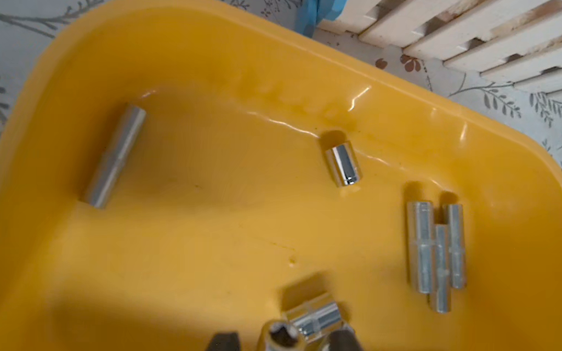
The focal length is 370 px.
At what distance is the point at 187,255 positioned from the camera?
177 mm

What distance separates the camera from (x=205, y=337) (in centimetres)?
17.8

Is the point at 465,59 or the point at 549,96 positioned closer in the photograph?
the point at 465,59

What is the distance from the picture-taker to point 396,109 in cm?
16.6

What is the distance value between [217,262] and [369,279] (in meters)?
0.082

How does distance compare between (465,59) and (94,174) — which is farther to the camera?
(465,59)

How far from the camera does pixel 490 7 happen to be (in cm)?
16.2

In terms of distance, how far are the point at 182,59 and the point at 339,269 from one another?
125 mm

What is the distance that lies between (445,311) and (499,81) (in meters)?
0.142

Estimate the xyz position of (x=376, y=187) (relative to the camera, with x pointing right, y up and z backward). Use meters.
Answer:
(0.053, -0.006, -0.206)

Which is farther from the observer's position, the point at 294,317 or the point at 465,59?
the point at 465,59

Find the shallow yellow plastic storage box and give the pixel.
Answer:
[185, 0]

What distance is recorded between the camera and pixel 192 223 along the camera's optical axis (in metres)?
0.177

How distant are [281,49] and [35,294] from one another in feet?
0.452

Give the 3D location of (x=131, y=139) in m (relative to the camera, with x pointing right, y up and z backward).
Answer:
(-0.068, 0.016, -0.171)

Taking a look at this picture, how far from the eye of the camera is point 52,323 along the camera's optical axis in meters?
0.162

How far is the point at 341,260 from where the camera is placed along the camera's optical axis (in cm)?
19.8

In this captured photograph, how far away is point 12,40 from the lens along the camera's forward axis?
0.166 metres
